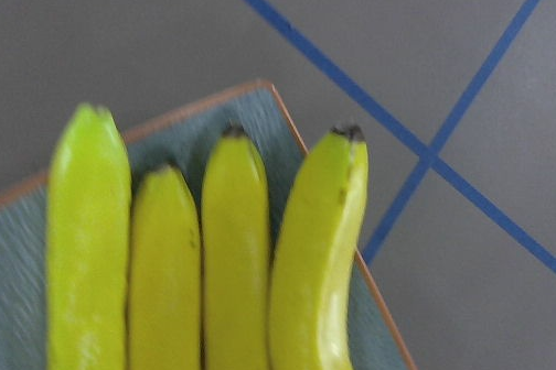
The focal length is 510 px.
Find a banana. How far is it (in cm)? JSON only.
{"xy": [166, 273], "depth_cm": 25.5}
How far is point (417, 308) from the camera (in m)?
0.374
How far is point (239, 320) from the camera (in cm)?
26.3
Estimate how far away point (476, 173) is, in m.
0.390
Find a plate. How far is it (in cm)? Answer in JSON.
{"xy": [7, 226], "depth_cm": 24.2}
